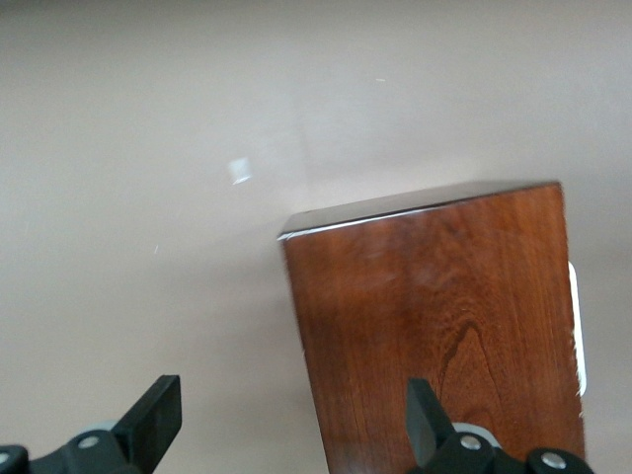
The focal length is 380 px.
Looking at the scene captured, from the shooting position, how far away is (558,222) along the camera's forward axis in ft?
1.121

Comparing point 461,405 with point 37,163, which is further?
point 37,163

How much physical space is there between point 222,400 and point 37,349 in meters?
0.286

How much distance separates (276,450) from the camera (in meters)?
0.599

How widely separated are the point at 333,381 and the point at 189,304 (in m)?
0.290

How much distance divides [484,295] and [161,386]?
29.8 cm

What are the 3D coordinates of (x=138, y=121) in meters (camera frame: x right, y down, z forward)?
(-0.247, -0.164, 0.522)

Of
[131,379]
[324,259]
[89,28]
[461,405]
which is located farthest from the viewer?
[131,379]

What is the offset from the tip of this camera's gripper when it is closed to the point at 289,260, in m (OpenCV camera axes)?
(-0.016, -0.045, 0.176)

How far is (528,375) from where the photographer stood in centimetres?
36.3

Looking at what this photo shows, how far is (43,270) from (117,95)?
10.71 inches

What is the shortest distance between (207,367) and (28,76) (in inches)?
18.65

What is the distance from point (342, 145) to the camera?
53.2 cm

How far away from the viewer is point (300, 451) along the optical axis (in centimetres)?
60.0

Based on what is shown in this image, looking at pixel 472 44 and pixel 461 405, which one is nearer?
pixel 461 405

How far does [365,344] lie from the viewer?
354mm

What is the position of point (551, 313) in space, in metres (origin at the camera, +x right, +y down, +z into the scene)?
(0.217, 0.067, 0.355)

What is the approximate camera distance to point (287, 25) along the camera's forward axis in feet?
1.671

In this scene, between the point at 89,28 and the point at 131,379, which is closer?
the point at 89,28

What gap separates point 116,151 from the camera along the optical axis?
527mm

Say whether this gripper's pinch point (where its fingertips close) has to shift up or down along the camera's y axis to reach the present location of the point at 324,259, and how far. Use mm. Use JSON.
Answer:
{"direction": "up", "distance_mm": 46}

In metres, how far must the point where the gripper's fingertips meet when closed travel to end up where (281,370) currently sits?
0.439

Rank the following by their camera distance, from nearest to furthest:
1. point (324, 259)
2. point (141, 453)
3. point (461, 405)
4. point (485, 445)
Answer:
point (485, 445) → point (141, 453) → point (324, 259) → point (461, 405)

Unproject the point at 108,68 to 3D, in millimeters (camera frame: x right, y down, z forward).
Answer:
(-284, -233, 511)

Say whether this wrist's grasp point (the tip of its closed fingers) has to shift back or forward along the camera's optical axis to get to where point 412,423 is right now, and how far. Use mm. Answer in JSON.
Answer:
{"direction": "back", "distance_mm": 28}

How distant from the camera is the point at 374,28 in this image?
0.512m
